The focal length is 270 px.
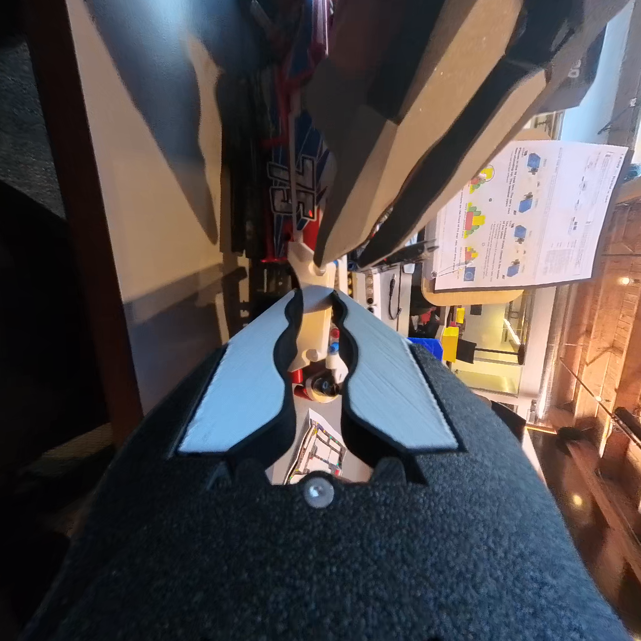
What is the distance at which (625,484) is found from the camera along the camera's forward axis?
437.6cm

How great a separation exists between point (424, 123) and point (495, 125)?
0.149ft

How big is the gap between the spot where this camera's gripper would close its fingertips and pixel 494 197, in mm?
577

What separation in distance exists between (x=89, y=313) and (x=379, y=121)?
0.143 metres

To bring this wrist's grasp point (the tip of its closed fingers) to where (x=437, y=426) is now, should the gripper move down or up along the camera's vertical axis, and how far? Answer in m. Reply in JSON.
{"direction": "down", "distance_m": 0.041}

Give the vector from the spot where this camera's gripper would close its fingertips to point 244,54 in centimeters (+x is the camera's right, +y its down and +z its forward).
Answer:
(-4.4, -14.4, 0.7)

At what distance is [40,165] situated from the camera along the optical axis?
59.8 cm

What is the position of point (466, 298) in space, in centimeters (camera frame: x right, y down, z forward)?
(33.0, -4.9, 60.8)

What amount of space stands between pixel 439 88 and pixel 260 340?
9.4cm

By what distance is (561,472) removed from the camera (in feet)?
16.263

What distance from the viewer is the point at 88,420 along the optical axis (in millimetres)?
185

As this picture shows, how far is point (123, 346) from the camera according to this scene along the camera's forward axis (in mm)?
120

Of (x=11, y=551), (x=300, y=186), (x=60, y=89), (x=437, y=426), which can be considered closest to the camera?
(x=437, y=426)

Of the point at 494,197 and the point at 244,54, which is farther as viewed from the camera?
the point at 494,197

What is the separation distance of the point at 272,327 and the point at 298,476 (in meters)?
0.219

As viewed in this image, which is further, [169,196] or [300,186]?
[300,186]

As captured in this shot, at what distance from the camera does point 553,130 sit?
4642mm

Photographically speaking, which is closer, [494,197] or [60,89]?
[60,89]

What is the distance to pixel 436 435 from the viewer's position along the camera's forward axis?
6.7 cm

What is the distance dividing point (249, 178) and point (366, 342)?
11.6 cm

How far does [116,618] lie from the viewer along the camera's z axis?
0.124 feet

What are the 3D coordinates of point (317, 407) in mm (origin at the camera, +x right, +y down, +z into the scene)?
(-3, 95, 295)

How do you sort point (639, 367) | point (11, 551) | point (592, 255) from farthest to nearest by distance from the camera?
1. point (639, 367)
2. point (592, 255)
3. point (11, 551)

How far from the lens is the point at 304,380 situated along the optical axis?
0.544 ft

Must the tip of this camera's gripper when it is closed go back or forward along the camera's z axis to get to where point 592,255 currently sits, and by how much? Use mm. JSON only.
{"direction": "forward", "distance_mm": 495}

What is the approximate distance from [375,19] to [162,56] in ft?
0.320

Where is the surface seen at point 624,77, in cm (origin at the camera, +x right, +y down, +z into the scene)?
(506.6, -404.9, 447.7)
